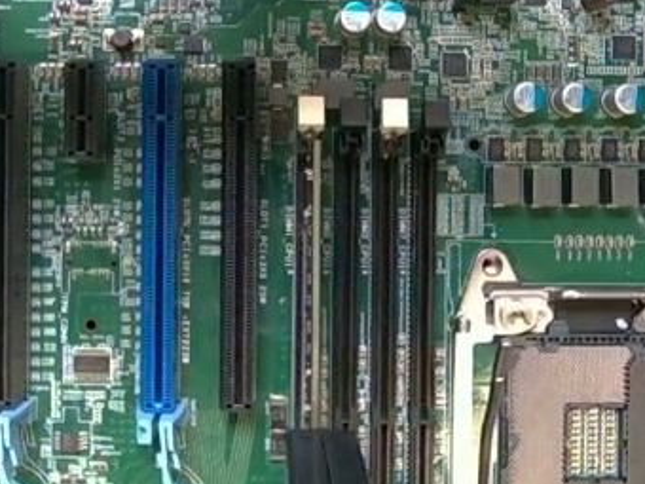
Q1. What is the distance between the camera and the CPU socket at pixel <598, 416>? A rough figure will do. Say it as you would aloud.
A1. Two hundred eleven millimetres.

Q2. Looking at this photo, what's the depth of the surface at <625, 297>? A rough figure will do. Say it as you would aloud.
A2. Two hundred eight millimetres.

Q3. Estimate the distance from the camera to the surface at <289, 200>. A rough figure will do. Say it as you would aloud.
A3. Two hundred one millimetres.

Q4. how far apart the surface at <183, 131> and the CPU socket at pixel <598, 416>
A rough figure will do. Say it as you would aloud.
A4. One hundred thirty-five millimetres.

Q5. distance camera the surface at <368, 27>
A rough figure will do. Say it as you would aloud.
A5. One hundred ninety-six millimetres.

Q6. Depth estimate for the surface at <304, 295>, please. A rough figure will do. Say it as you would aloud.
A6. Two hundred two millimetres.

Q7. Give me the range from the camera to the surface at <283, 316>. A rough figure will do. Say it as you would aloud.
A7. Two hundred three millimetres.

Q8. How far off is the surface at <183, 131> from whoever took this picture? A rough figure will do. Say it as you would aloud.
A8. One hundred ninety-seven millimetres.

